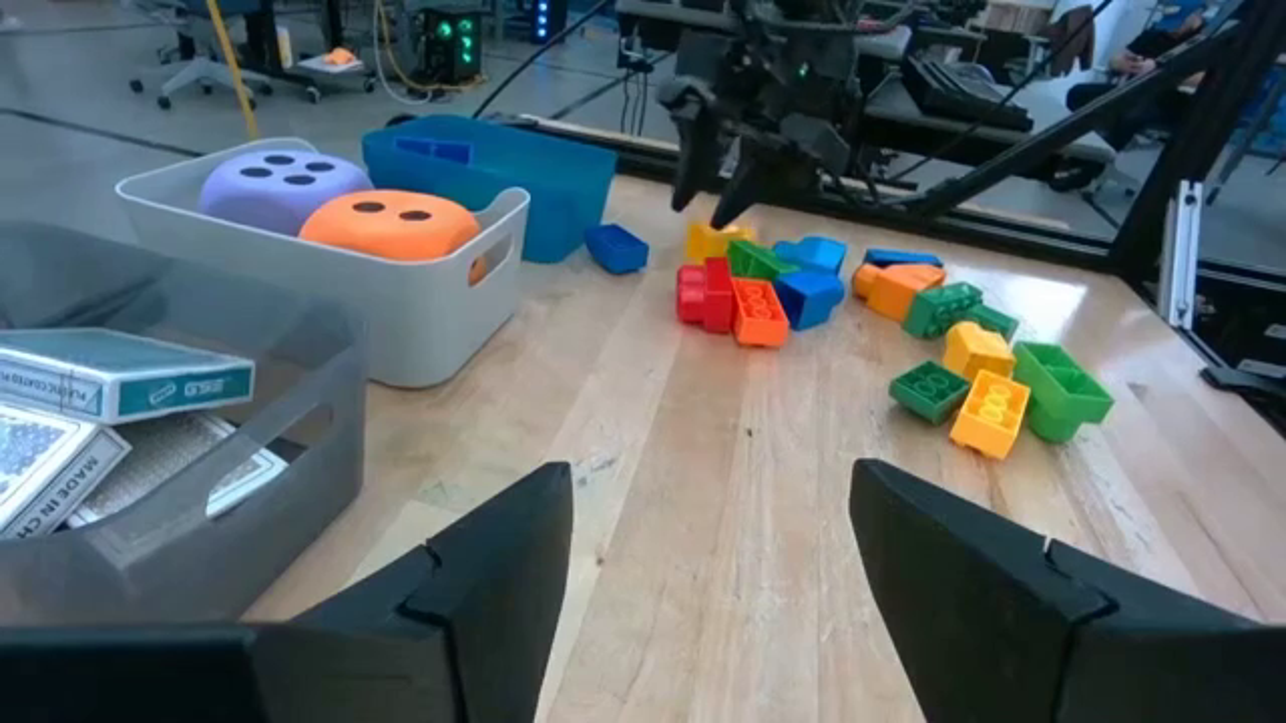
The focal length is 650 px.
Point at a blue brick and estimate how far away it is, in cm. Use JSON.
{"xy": [613, 244], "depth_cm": 53.3}
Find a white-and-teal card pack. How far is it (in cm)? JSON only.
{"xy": [101, 374], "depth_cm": 24.1}
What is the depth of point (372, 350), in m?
0.355
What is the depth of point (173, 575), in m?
0.207
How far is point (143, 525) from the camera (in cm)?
19.1
